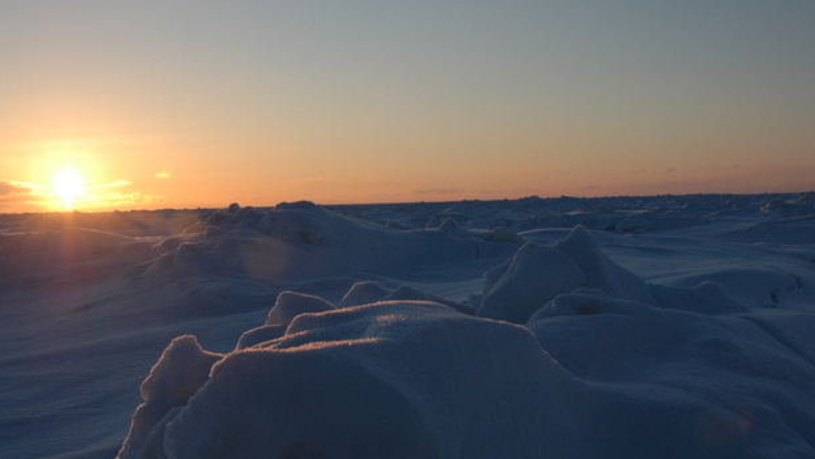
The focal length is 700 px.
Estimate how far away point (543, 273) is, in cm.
409.0
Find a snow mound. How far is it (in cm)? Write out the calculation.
Location: (528, 282)
Endpoints: (479, 309), (572, 260)
Size in the image = sqrt((572 - 479)^2 + (309 - 260)^2) = 105 px
Real size ≈ 61.1 cm
Depth = focal length * real size / size in the image = 700 * 61.1 / 105 = 407.3 cm
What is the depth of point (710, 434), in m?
2.309
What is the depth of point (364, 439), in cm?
157.3
